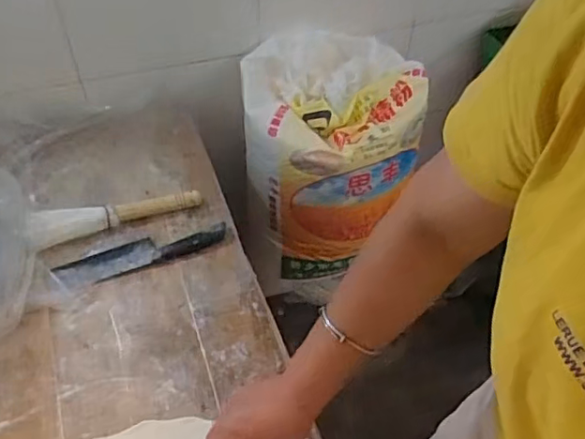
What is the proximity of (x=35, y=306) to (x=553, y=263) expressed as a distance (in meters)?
0.67

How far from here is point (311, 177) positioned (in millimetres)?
1029

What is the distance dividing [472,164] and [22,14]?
934 mm

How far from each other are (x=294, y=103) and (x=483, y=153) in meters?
0.70

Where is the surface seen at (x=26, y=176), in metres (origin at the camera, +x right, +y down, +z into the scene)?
(-0.421, -0.068, 0.920)

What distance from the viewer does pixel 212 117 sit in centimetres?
110.3

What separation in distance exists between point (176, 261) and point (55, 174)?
0.882 ft

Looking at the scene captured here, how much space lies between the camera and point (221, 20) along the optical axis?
3.996 ft

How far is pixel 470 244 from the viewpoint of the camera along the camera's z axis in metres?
0.48

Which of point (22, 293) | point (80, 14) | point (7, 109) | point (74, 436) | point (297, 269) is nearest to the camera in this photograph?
point (74, 436)

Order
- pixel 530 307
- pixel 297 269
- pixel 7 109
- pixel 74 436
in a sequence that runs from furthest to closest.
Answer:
pixel 297 269, pixel 7 109, pixel 74 436, pixel 530 307

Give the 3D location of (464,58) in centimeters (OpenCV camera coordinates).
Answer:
(38.0, -35.5, 128.3)

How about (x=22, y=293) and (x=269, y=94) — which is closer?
(x=22, y=293)

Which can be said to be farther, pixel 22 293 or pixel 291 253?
pixel 291 253

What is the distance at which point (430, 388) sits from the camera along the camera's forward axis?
1444mm

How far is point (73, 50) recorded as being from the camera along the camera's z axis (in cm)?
116.3

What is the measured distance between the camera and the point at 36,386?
0.71 m

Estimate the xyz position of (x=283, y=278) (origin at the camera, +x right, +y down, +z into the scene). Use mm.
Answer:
(-19, 125, 1238)

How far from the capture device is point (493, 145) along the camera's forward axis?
369mm

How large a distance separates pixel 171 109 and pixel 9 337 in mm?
499

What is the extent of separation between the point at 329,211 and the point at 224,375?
453 millimetres

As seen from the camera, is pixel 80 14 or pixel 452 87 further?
pixel 452 87

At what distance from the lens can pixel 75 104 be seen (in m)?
1.02
